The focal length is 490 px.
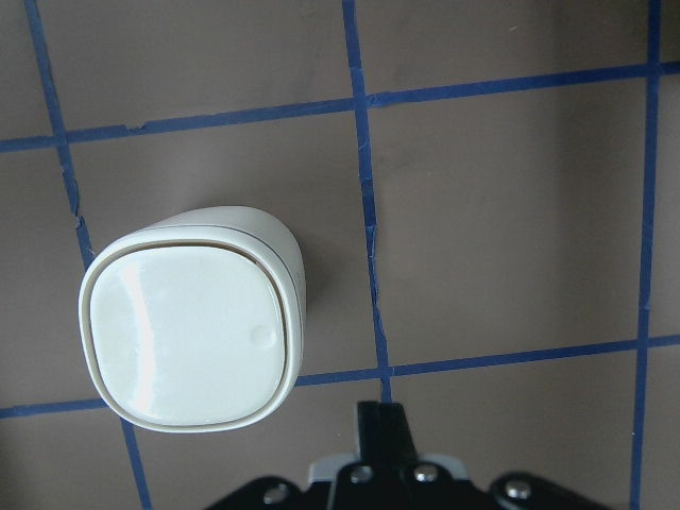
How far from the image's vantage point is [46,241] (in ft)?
1.35

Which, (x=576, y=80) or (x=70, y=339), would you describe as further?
(x=70, y=339)

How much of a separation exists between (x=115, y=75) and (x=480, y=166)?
300 mm

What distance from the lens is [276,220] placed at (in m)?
0.40

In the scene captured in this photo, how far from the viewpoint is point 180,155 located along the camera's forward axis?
398 mm

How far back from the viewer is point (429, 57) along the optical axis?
1.260 ft

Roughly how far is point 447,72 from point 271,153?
0.15m

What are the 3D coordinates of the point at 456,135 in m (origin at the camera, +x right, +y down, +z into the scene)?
(0.089, -0.095, 0.399)

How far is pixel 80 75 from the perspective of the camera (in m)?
0.38

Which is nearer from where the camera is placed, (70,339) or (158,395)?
(158,395)

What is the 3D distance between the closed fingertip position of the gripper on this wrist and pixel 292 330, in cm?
14.2

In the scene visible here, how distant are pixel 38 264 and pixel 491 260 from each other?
387 millimetres

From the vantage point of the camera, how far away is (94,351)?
0.29 m

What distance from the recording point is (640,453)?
478mm

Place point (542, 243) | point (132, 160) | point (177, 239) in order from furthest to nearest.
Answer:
point (542, 243)
point (132, 160)
point (177, 239)

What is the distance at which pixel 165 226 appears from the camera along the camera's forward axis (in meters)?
0.29

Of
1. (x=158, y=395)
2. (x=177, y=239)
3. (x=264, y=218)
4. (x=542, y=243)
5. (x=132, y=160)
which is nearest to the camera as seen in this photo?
(x=177, y=239)

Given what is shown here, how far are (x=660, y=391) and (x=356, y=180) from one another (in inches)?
13.79

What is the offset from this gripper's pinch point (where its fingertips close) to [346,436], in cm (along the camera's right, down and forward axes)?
(-1.0, 11.5, 30.6)

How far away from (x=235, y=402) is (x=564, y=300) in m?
0.30

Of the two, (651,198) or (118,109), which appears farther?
(651,198)

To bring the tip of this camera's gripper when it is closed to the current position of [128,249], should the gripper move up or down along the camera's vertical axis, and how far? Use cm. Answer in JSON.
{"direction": "up", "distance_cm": 6.2}

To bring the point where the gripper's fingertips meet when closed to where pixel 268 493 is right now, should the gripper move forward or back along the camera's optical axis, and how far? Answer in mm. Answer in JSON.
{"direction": "back", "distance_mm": 57}

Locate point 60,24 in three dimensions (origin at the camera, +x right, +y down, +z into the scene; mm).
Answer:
(-217, -172, 370)

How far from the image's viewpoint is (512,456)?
1.560 ft

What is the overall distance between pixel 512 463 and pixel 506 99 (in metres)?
0.34

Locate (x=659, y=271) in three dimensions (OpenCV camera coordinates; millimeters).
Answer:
(276, 17, 432)
